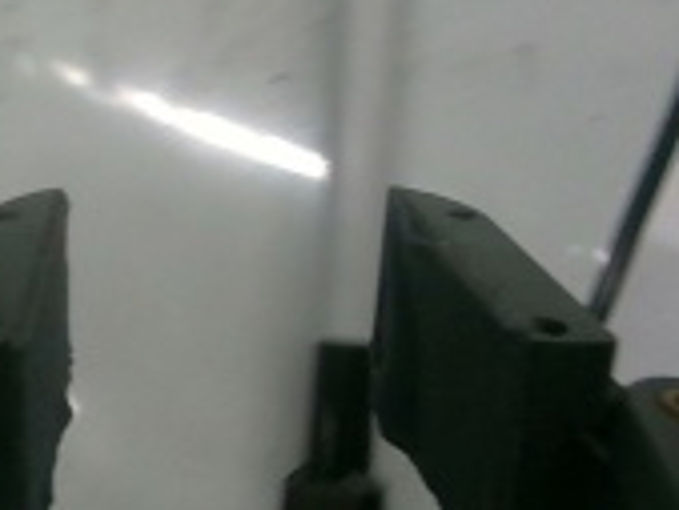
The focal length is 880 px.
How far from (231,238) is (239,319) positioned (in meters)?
0.014

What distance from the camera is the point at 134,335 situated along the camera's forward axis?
0.499 ft

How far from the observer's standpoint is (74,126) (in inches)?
6.24

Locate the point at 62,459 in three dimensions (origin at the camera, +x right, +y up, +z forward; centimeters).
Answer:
(-4.9, -3.7, 15.1)

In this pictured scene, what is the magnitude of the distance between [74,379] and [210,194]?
4.1 cm

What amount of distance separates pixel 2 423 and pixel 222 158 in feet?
0.292

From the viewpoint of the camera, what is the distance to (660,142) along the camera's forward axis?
0.143 metres

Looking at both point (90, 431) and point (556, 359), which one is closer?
point (556, 359)

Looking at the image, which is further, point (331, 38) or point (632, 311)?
point (632, 311)

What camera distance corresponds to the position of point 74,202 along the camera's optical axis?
15.7cm

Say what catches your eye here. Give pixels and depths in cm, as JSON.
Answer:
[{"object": "marker", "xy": [359, 194], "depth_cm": 14.9}]

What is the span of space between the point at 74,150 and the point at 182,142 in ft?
0.071

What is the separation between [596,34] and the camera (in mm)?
147

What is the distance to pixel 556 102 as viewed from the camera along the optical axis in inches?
5.75

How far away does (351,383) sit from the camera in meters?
0.141

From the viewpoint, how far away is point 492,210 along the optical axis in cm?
14.6

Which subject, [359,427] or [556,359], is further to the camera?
[359,427]

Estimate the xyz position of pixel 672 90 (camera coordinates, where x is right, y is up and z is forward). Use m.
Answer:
(0.049, 0.025, 0.144)
